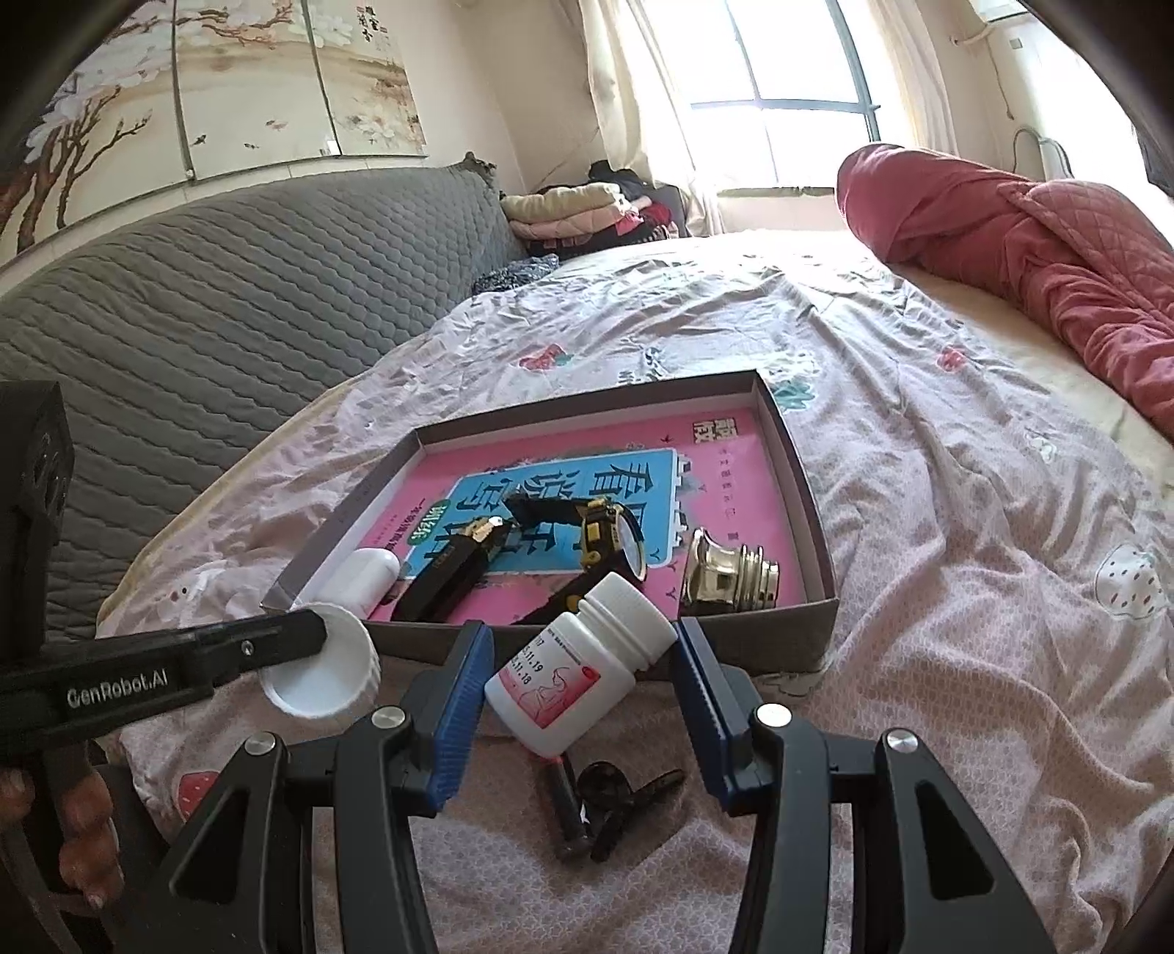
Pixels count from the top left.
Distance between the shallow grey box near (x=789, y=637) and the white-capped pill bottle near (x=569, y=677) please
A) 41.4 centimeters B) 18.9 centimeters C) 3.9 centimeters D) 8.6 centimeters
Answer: D
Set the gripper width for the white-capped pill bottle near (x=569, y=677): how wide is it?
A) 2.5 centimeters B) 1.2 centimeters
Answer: A
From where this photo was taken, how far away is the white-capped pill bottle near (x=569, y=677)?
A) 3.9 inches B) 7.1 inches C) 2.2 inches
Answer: A
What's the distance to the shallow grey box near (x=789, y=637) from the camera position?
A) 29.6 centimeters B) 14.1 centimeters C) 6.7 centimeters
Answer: B
